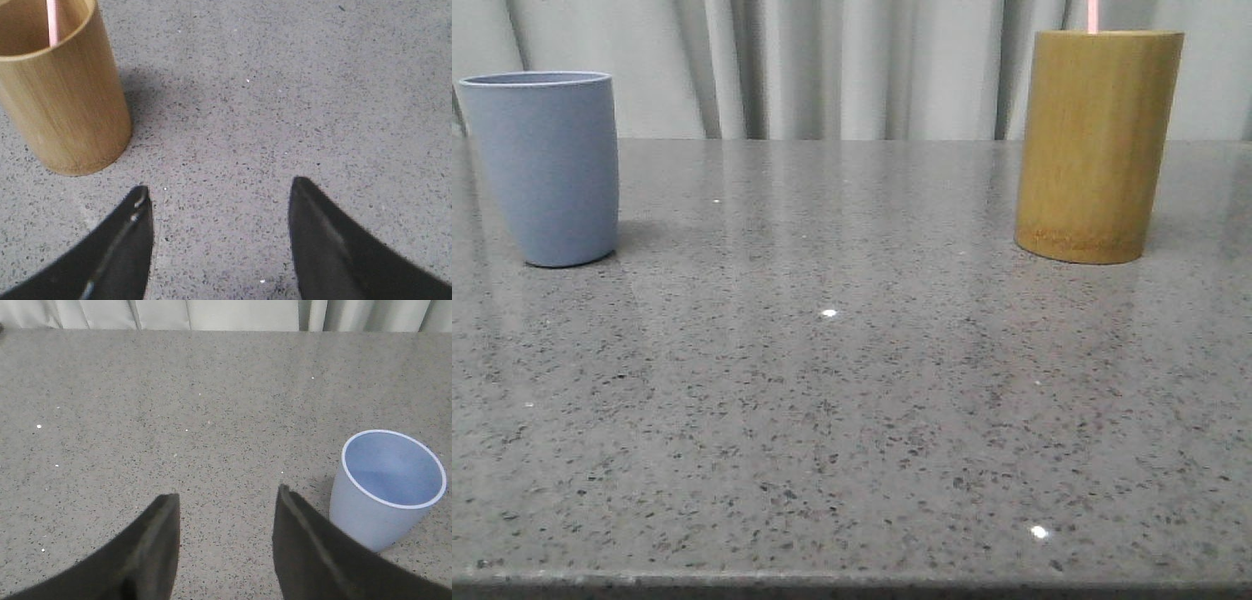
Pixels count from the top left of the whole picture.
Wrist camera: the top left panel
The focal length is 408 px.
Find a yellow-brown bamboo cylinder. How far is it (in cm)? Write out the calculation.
Pixel: (52, 76)
Opposite edges: (3, 106), (106, 38)
Apparent size = √((106 - 3)² + (106 - 38)²) = 123 px
Physical size ≈ 7.6 cm
Distance = focal length × physical size / apparent size = 408 × 7.6 / 123 = 25.2 cm
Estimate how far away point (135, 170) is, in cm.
32.3
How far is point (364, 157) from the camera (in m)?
0.33
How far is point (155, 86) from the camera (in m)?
0.38
